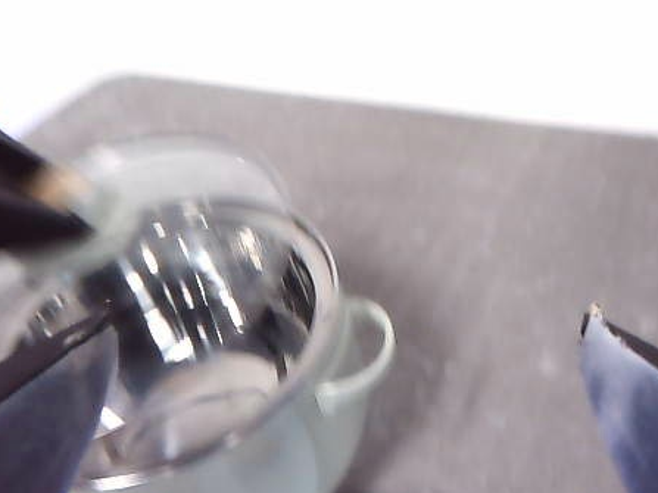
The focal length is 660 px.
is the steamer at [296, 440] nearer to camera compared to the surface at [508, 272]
yep

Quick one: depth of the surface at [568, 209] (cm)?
65.1 centimetres

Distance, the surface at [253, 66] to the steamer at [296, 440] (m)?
0.673 metres

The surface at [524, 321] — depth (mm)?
560 millimetres

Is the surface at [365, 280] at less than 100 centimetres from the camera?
yep

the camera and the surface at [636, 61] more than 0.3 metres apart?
yep

